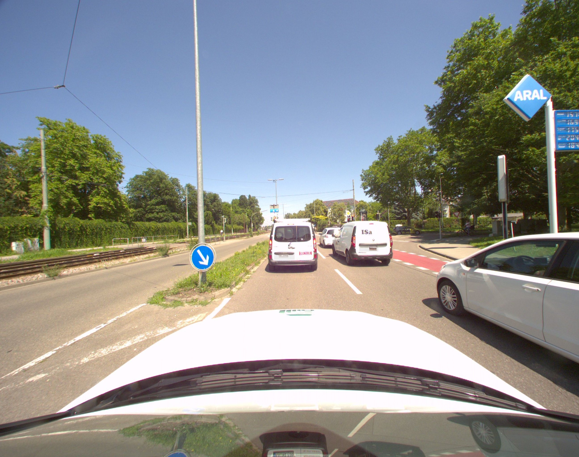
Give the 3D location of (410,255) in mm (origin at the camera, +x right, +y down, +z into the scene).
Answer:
(5959, 1444, 11089)

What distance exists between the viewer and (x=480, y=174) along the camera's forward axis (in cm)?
2069

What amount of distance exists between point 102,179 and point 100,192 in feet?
4.71

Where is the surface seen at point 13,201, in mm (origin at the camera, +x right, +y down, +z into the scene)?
(-36668, -3346, 28415)

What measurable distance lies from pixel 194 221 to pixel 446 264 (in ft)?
197

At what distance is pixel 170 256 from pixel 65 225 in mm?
15756

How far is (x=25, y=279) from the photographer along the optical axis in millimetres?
7930

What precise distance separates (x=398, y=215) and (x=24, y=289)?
231 ft

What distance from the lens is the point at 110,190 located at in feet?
84.8

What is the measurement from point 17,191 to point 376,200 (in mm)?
58957

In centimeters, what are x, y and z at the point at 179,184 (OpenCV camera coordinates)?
(-2428, -893, 4631)

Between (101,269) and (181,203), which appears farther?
(181,203)

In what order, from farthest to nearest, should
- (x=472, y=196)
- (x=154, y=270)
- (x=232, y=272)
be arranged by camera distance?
(x=472, y=196), (x=154, y=270), (x=232, y=272)

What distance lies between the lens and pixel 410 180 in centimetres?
3648

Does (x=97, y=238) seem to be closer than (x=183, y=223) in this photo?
Yes

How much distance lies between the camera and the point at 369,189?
4348cm

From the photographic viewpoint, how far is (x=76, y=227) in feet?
71.0

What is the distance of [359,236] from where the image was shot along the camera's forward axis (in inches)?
329

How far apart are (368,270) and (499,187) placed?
12297 millimetres

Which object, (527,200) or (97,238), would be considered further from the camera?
(97,238)

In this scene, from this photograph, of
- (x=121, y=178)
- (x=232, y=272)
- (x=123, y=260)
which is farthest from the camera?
(x=121, y=178)

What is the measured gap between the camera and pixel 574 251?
235 centimetres

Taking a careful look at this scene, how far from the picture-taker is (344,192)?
146ft
